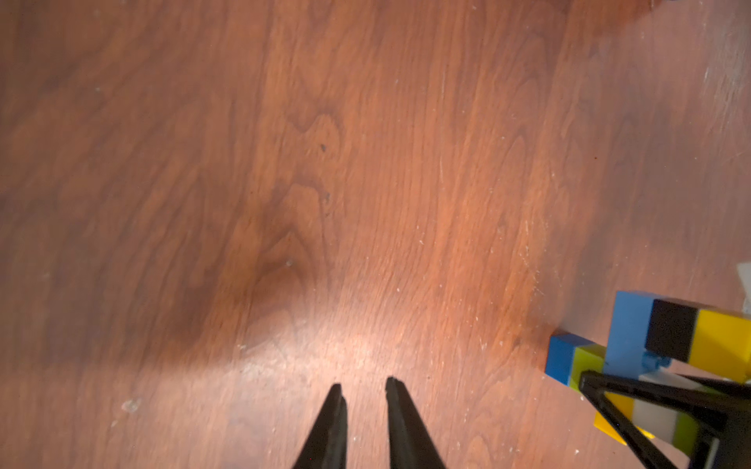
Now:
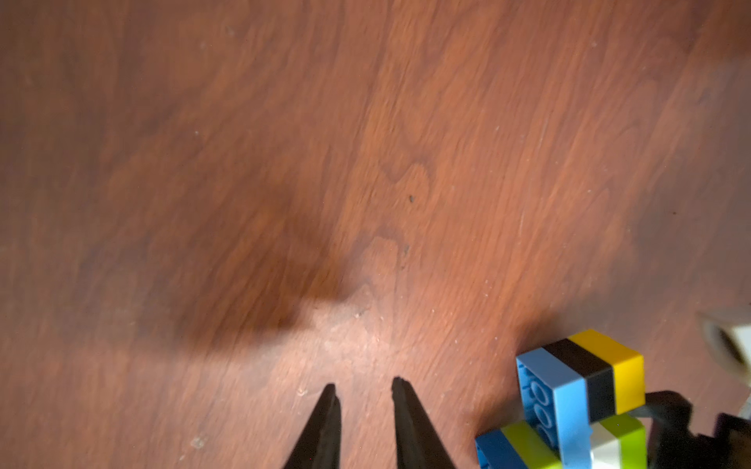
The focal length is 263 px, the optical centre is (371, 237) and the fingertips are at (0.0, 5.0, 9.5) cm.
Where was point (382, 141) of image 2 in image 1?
[284, 94]
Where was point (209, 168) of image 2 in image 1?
[114, 122]
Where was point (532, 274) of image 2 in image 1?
[463, 219]
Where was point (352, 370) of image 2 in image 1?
[291, 321]
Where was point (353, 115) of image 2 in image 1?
[252, 72]
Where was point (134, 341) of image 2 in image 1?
[50, 294]
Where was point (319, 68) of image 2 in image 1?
[212, 31]
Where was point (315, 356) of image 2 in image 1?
[248, 307]
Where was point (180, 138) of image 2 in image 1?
[82, 94]
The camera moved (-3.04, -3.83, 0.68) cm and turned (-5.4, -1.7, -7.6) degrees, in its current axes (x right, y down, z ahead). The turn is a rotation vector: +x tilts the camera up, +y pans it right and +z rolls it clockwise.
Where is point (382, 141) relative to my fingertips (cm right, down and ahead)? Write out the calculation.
In image 1: (284, 94)
Lens distortion: small
With the camera's turn undone = (284, 94) rotated by (5.4, 1.7, 7.6) degrees = (310, 51)
Shift in y = 51 − 141 = -90 px
Pixels from centre = 51 − 237 = -186 px
Depth = (focal length × move down − pixels from centre × move ahead) / shift = (263 × (-3.83) − (-186) × 0.68) / (-90) = (-1007.29 − (-126.48)) / (-90) = -880.81 / (-90) = 9.8 cm
Right of the camera ≈ 0.4 cm
Down from the camera ≈ -3.3 cm
Offset = (right, down, depth) − fingertips = (0.4, -3.3, 9.8) − (0.0, 5.0, 9.5) = (0.4, -8.3, 0.3) cm
Between the fingers? no
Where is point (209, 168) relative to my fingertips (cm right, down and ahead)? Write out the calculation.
In image 1: (114, 122)
Lens distortion: small
With the camera's turn undone = (114, 122) rotated by (5.4, 1.7, 7.6) degrees = (135, 61)
Shift in y = 61 − 168 = -107 px
Pixels from centre = 61 − 237 = -176 px
Depth = (focal length × move down − pixels from centre × move ahead) / shift = (263 × (-3.83) − (-176) × 0.68) / (-107) = (-1007.29 − (-119.68)) / (-107) = -887.61 / (-107) = 8.3 cm
Right of the camera ≈ -5.1 cm
Down from the camera ≈ -2.0 cm
Offset = (right, down, depth) − fingertips = (-5.1, -2.0, 8.3) − (0.0, 5.0, 9.5) = (-5.1, -7.0, -1.2) cm
Between the fingers? no
